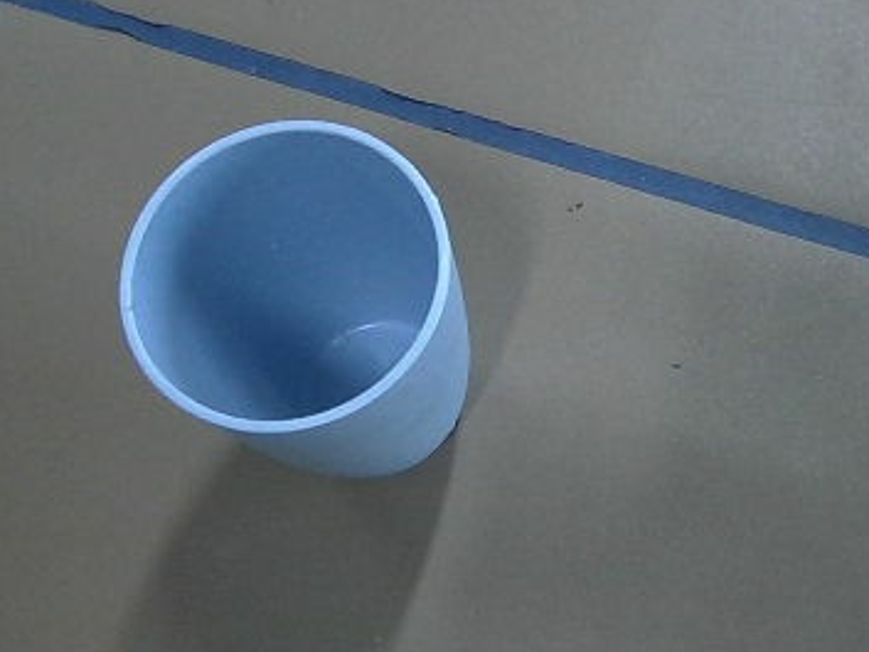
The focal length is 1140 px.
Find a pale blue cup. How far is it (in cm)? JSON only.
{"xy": [291, 301], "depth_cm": 34.4}
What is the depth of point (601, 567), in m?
0.341
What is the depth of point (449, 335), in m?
0.282
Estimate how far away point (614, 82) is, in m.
0.397
